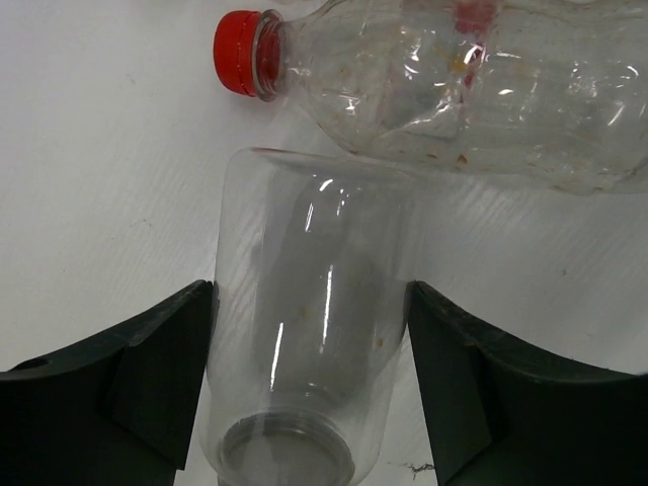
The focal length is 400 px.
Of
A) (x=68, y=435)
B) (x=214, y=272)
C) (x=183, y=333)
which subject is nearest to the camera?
(x=68, y=435)

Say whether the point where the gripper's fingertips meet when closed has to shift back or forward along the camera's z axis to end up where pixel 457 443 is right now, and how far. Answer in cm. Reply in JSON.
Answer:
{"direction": "back", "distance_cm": 5.3}

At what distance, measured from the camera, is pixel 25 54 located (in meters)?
0.178

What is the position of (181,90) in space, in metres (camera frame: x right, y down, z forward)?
(-0.065, -0.070, 0.175)

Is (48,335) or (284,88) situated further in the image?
(48,335)

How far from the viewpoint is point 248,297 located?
0.532 feet

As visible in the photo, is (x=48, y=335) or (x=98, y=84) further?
(x=48, y=335)

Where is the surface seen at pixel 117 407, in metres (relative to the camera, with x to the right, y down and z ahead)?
(-0.042, 0.032, 0.079)

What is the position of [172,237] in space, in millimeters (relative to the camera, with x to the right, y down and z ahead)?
(-73, -5, 186)

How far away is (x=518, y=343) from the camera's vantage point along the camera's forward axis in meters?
0.089

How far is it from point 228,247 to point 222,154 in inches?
1.67

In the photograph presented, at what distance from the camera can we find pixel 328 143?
0.568 feet

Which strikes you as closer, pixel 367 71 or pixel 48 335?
pixel 367 71

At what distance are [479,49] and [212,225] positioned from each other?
129 millimetres

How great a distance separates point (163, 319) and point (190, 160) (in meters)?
0.096

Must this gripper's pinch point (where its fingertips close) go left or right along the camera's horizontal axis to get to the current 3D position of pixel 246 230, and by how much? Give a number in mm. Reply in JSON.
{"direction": "left", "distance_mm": 28}

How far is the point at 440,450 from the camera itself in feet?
0.359

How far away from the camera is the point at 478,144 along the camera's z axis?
0.130 m

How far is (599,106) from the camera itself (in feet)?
0.374

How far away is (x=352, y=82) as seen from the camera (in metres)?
0.136

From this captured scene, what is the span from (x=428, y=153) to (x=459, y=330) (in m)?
0.066

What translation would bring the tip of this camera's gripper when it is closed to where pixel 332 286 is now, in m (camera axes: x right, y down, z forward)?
(0.008, -0.001, 0.011)

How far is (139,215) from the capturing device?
0.608 feet

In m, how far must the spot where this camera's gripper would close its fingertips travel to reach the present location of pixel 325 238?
0.023

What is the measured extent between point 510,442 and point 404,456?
5.63 inches

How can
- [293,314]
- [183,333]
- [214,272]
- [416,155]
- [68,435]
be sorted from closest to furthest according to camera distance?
[68,435], [183,333], [416,155], [293,314], [214,272]
